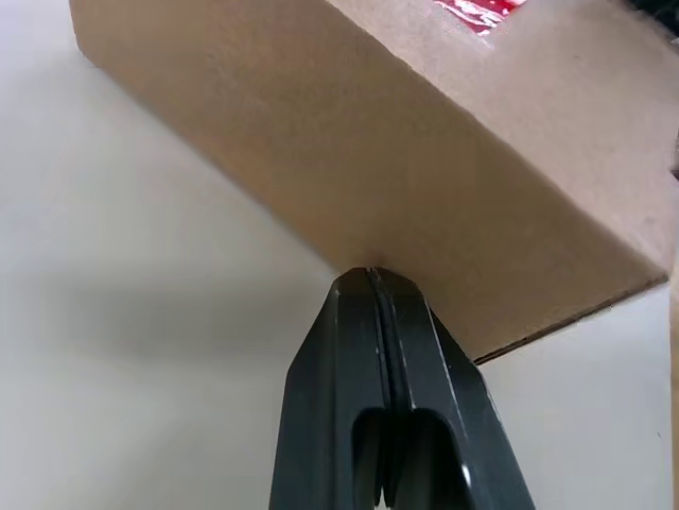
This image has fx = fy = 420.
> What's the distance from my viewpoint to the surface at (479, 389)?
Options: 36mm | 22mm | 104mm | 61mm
61mm
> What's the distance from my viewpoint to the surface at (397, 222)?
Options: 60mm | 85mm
85mm
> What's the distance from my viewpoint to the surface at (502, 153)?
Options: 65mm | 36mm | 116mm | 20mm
65mm
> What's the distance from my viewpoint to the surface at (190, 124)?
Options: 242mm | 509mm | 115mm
115mm
